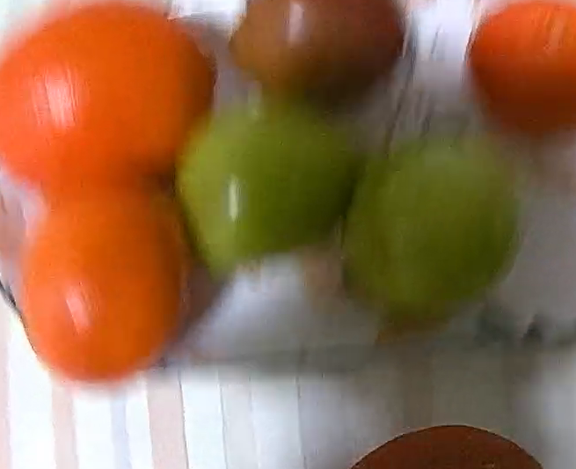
[INFO] deeper of point <459, 275> and point <566, 91>: Point <566, 91>
[INFO] point-to-point distance point <244, 320>–point <459, 275>: 8 cm
[INFO] closer to camera (point <256, 31> vs point <222, 13>): Point <256, 31>
[INFO] point <56, 245> depth value: 14 cm
[INFO] viewer distance to point <244, 320>: 18 cm
[INFO] point <165, 431> range from camera: 19 cm
